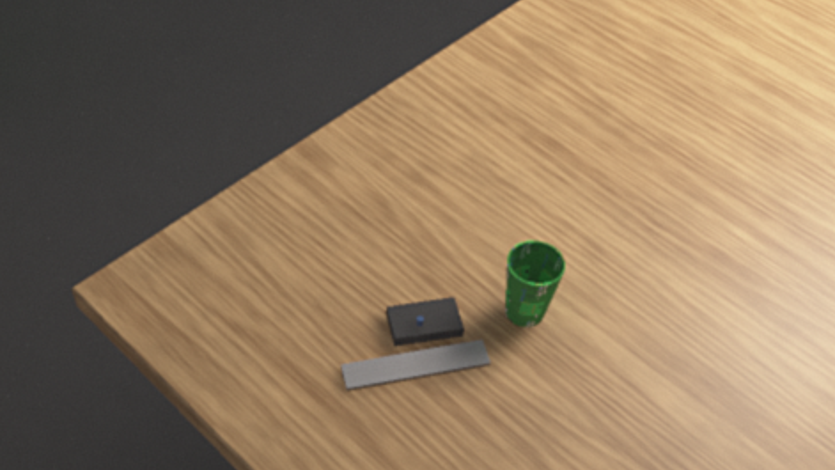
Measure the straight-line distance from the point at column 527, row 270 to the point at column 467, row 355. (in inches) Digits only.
4

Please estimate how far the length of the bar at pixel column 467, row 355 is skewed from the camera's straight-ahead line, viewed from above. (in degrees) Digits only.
71

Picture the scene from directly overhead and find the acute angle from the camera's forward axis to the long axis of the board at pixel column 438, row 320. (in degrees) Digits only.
73

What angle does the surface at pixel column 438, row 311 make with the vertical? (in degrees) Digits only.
90

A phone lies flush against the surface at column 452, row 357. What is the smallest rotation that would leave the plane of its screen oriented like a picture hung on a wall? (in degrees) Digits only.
90

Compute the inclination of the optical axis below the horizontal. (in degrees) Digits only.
49

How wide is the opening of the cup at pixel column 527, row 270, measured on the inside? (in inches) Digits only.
2

